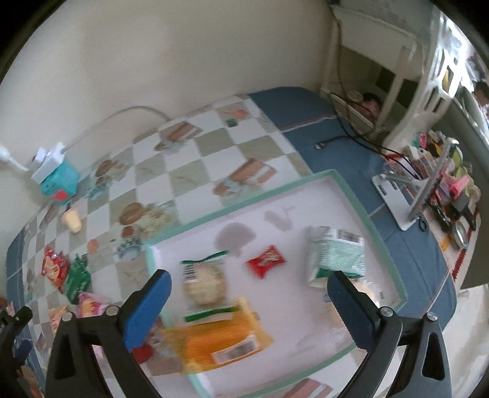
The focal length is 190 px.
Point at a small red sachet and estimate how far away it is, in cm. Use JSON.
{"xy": [266, 260], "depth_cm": 22.8}
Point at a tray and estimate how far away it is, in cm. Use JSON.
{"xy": [361, 208], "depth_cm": 23.3}
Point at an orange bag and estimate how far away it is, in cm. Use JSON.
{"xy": [220, 340], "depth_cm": 15.2}
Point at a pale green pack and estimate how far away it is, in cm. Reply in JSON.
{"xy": [336, 257], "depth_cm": 18.7}
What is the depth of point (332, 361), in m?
0.157
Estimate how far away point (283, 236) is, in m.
0.249
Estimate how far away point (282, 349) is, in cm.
18.6
